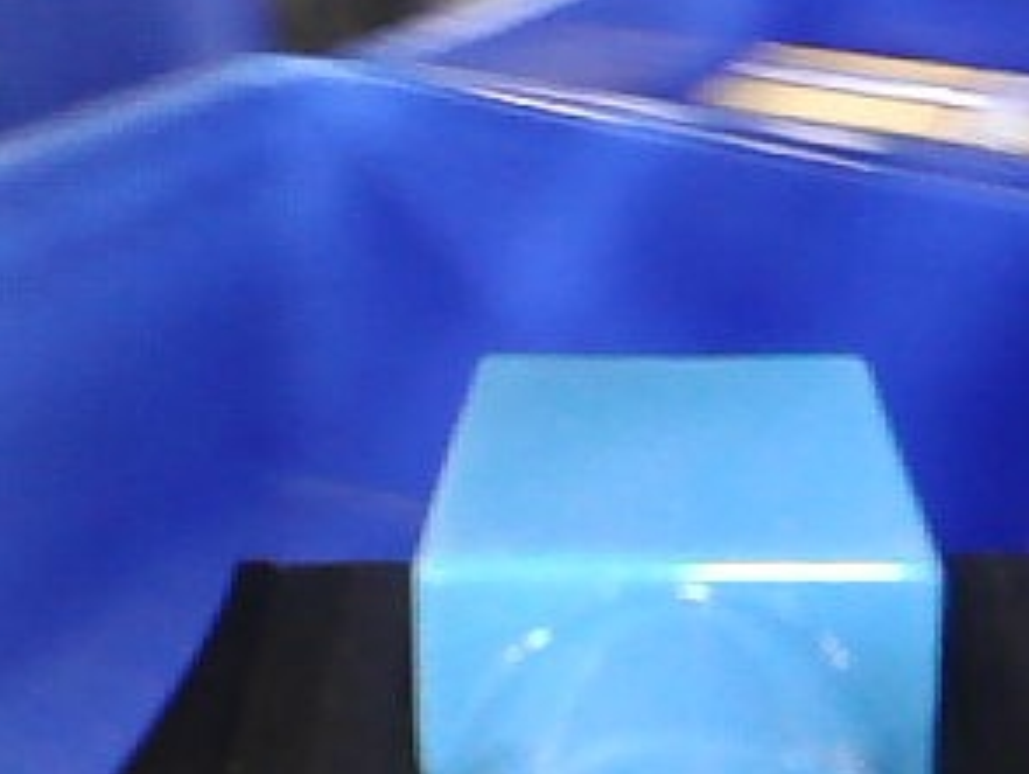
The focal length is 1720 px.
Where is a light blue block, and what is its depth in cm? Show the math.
Position in the image: (677, 628)
Opposite edges: (418, 733), (936, 733)
Apparent span = 936 − 418 = 518 px
Real span ≈ 3.0 cm
Distance = focal length × real span ÷ apparent span = 1720 × 3.0 ÷ 518 = 10.0 cm
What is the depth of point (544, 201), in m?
0.557
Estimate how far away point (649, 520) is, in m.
0.102
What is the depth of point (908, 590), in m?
0.098
